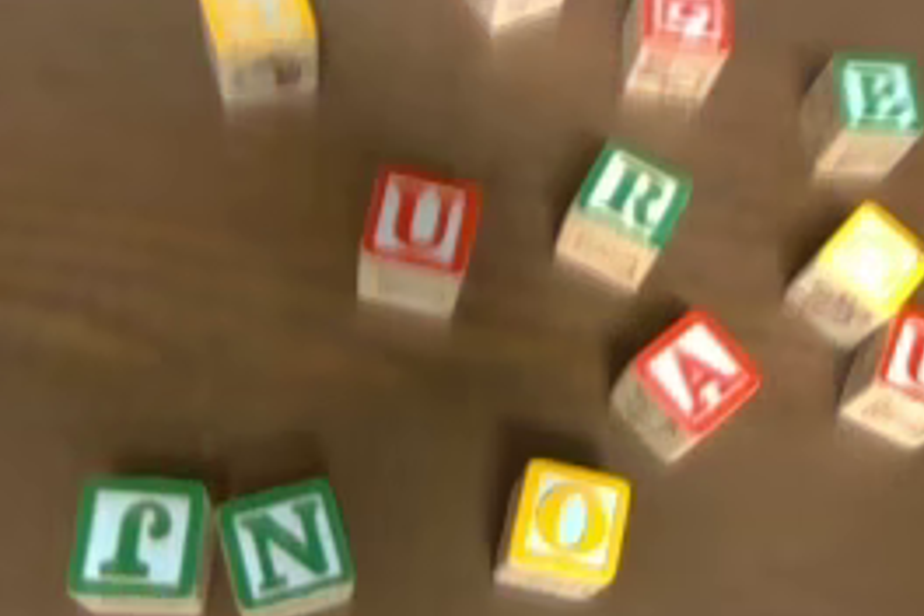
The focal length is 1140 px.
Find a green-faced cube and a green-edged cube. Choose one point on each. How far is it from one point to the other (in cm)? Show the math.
Green-faced cube: at (285, 547), depth ≈ 29.0 cm
Green-edged cube: at (628, 208), depth ≈ 34.7 cm
Offset in the image plane ≈ 13.0 cm
Depth offset = 34.7 - 29.0 = 5.7 cm
Straight-line distance = √(offset in the image plane² + depth offset²) = √(13.0² + 5.7²) = 14.2 cm
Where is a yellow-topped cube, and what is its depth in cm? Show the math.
Position in the image: (869, 267)
Opposite edges: (819, 327), (903, 228)
Span in pixels = √((903 - 819)² + (327 - 228)²) = 130 px
Real span ≈ 4.1 cm
Depth = focal length × real span / span in pixels = 1140 × 4.1 / 130 = 36.0 cm
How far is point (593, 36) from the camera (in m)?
0.40
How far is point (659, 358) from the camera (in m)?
0.33
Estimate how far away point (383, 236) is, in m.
0.33
